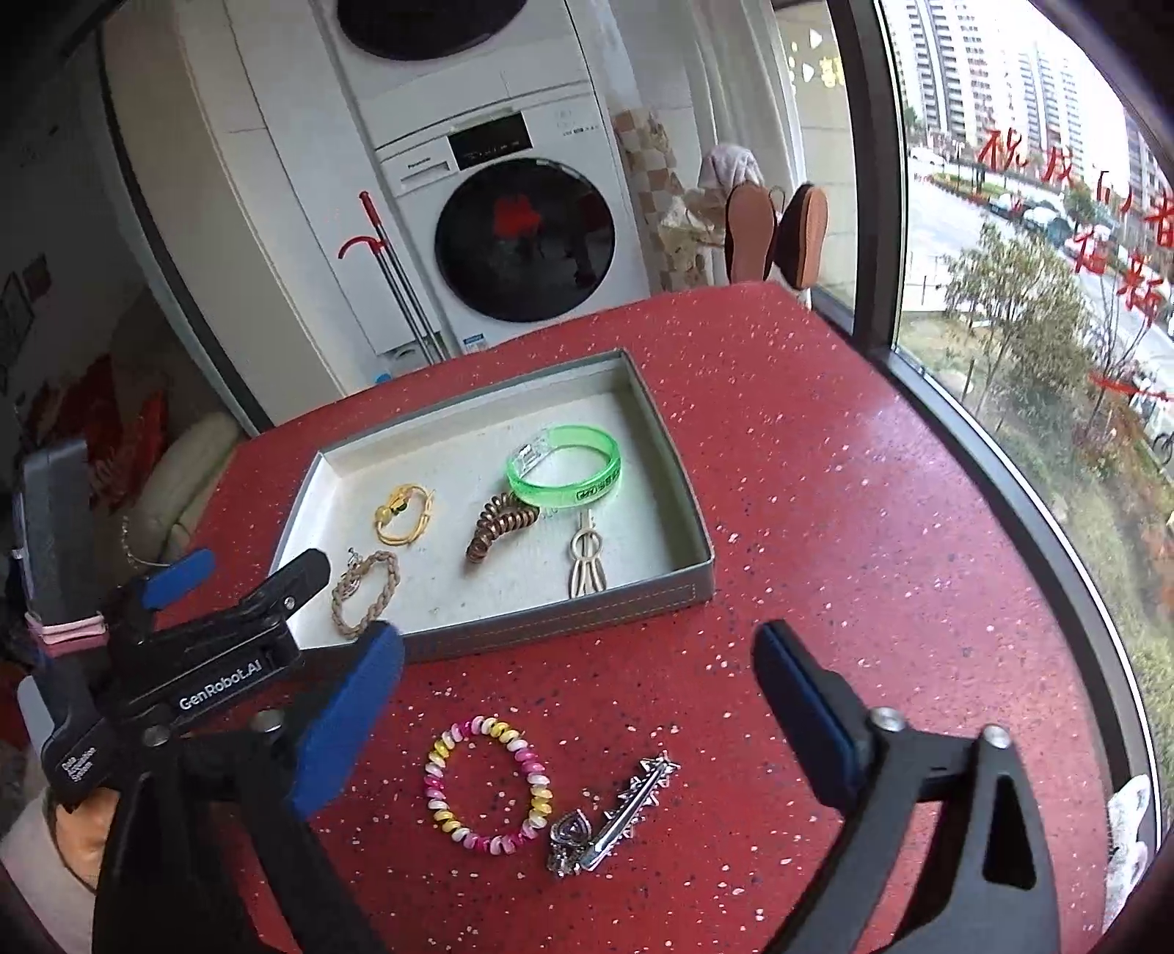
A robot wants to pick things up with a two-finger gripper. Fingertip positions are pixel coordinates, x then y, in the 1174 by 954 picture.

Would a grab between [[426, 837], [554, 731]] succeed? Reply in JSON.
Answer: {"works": true}

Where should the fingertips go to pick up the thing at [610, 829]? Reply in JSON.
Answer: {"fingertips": [[484, 865], [525, 717]]}

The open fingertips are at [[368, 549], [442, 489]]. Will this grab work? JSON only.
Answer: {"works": true}

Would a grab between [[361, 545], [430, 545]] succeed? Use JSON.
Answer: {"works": false, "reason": "slips"}

